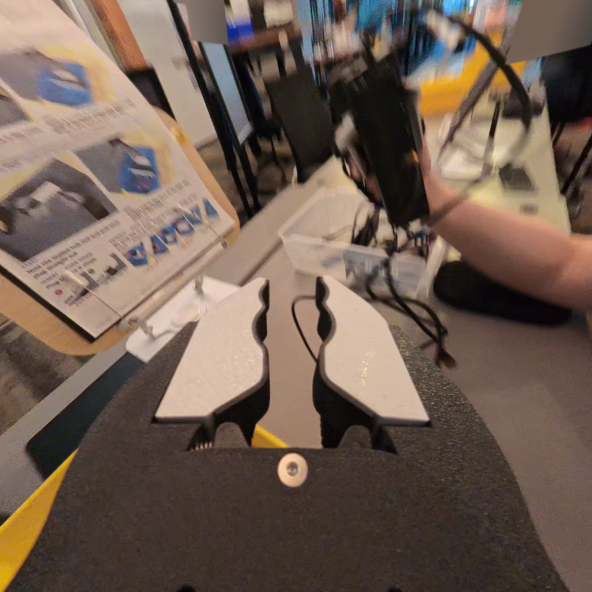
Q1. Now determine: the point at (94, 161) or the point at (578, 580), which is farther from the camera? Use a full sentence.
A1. Given the point at (94, 161) and the point at (578, 580), the farther one from the lens is the point at (94, 161).

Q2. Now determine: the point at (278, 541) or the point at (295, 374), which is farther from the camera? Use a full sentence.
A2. Given the point at (278, 541) and the point at (295, 374), the farther one from the lens is the point at (295, 374).

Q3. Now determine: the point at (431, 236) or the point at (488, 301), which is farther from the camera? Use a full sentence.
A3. Given the point at (431, 236) and the point at (488, 301), the farther one from the lens is the point at (431, 236).

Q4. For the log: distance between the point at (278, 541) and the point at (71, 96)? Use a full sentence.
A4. The distance separating the point at (278, 541) and the point at (71, 96) is roughly 0.495 m.

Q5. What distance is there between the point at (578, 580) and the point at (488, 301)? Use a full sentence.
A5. The 3D distance between the point at (578, 580) and the point at (488, 301) comes to 0.309 m.

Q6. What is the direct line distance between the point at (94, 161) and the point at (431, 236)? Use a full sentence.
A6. distance from the point at (94, 161) to the point at (431, 236) is roughly 0.586 m

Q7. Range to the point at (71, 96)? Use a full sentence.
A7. Looking through the camera, the point at (71, 96) is about 0.318 m away.

